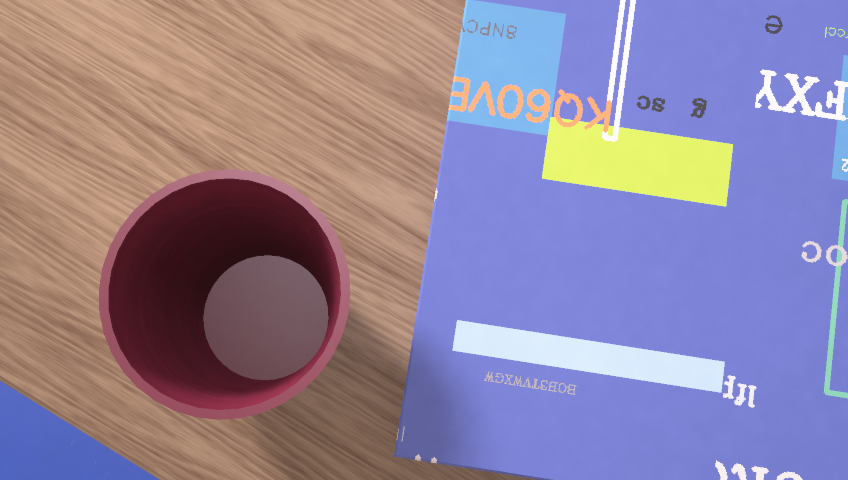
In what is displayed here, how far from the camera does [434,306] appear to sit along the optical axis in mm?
381

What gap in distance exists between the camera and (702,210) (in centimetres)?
38.7

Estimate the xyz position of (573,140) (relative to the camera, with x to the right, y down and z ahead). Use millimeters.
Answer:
(54, -36, 391)

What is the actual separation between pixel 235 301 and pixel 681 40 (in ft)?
0.657

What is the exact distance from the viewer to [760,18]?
39.8 cm

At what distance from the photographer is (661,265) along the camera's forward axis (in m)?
0.384

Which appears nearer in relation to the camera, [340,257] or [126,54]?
[340,257]

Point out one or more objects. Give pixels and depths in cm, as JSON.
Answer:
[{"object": "cup", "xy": [224, 294], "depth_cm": 43.2}]

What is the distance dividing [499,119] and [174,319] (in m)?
0.141

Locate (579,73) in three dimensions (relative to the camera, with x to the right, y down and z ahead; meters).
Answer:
(0.057, -0.061, 0.395)

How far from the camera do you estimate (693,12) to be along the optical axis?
15.69 inches

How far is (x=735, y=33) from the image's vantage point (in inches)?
15.64

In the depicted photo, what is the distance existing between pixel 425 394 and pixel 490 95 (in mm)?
111

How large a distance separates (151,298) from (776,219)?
0.736 ft

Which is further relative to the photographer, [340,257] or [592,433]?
[592,433]

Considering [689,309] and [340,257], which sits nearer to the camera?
[340,257]

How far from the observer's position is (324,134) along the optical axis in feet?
1.467

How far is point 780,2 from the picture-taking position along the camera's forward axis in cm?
39.9
